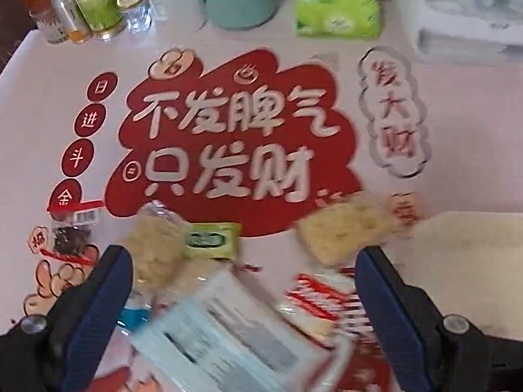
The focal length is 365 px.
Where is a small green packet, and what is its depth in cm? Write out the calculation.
Location: (209, 237)
Edges: (211, 259), (214, 222)
Size in the image = sqrt((214 - 211)**2 + (259 - 222)**2) = 37 px
True size ~ 4.0 cm
Distance from the camera = focal length * true size / size in the image = 365 * 4.0 / 37 = 39.5 cm
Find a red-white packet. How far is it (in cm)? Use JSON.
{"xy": [316, 296], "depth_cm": 33.7}
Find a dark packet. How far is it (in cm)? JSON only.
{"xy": [70, 237], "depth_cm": 40.7}
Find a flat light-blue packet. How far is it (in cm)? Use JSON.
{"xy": [231, 345], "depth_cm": 30.1}
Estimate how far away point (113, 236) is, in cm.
41.8
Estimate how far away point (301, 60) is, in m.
0.524
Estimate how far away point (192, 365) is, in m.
0.289
